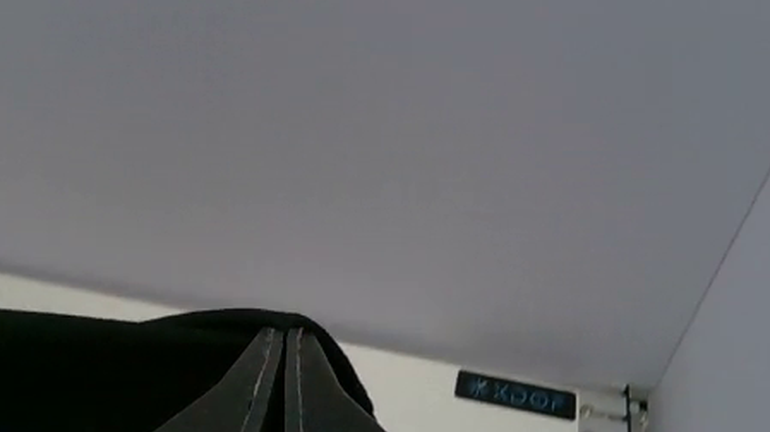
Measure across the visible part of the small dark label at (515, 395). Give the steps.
Actual span ≈ 11.2 cm
Endpoints: (456, 383), (575, 407)
Span in the image = √((575 - 456)² + (407 - 383)²) = 121 px
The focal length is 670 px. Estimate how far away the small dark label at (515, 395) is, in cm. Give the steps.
Distance = focal length · actual span / span in the image = 670 · 11.2 / 121 = 62.0 cm
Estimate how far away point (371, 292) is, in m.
0.652
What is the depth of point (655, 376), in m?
0.625
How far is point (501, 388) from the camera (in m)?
0.643
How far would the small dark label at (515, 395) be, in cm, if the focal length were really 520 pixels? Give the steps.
Distance = focal length · actual span / span in the image = 520 · 11.2 / 121 = 48.1 cm
